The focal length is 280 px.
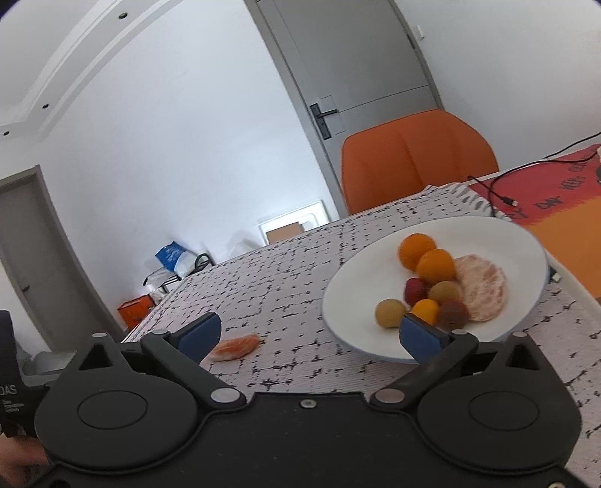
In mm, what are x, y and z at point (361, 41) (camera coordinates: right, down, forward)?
(319, -1252, 1339)

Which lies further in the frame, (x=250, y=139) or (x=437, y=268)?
(x=250, y=139)

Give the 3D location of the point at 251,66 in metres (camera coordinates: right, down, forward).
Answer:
(-0.361, -1.140, 1.470)

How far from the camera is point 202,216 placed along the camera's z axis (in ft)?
6.274

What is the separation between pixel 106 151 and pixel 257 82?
1380 millimetres

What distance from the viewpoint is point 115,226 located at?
6.611ft

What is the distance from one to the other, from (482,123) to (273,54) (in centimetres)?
126.3

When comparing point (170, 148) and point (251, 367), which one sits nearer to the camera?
point (251, 367)

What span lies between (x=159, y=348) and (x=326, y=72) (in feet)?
5.765

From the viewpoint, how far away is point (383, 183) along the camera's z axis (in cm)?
74.2

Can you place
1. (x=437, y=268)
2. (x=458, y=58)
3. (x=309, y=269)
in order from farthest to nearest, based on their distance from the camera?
(x=458, y=58), (x=309, y=269), (x=437, y=268)

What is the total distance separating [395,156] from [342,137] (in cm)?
93.3

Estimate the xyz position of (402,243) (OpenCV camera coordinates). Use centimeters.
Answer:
(9.8, -0.4, 28.1)

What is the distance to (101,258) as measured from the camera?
2.165 metres

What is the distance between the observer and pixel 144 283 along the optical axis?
6.564 ft

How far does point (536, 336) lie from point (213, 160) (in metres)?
1.906

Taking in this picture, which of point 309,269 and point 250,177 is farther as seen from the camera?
point 250,177

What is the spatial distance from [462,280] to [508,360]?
0.178m

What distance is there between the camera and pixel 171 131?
5.519 ft

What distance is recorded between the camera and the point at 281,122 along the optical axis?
1.605 meters

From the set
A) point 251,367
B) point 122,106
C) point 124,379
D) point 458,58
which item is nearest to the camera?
point 124,379

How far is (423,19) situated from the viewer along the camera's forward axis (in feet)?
3.372

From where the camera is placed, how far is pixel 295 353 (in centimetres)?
25.5
